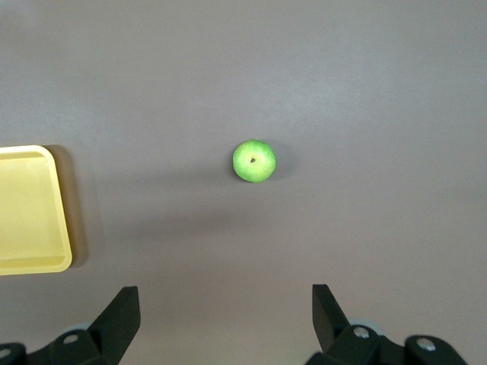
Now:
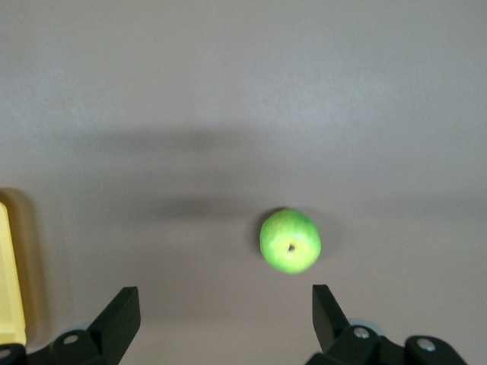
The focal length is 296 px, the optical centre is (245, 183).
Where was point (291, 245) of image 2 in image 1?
[252, 158]
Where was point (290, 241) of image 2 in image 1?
[251, 155]
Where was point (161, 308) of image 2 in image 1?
[168, 227]
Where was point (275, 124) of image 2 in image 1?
[237, 80]
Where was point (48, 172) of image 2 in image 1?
[80, 130]
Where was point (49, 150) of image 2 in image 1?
[80, 114]
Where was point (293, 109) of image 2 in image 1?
[249, 68]
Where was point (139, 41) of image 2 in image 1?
[138, 31]
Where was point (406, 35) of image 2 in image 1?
[321, 8]
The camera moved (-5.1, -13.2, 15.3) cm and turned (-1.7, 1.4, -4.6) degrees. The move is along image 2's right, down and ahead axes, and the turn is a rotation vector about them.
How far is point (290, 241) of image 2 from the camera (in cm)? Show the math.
Same point in image 1: (251, 155)
Lens distortion: small
With the camera's turn undone = (251, 155) rotated by (1.7, -1.4, 4.6) degrees = (246, 146)
Shift in y = 146 - 241 = -95 px
Pixels from centre = 146 - 183 = -37 px
Depth = (focal length · move down - pixels from centre · move ahead) / shift = (296 · (-13.2) - (-37) · 15.3) / (-95) = (-3907.2 - (-566.1)) / (-95) = -3341.1 / (-95) = 35.2 cm
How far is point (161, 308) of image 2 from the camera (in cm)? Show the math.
Same point in image 1: (168, 227)
Lens distortion: small
With the camera's turn undone = (168, 227) rotated by (1.7, -1.4, 4.6) degrees = (158, 212)
Shift in y = 212 - 308 = -96 px
Pixels from centre = 212 - 183 = 29 px
Depth = (focal length · move down - pixels from centre · move ahead) / shift = (296 · (-13.2) - 29 · 15.3) / (-96) = (-3907.2 - 443.7) / (-96) = -4350.9 / (-96) = 45.3 cm
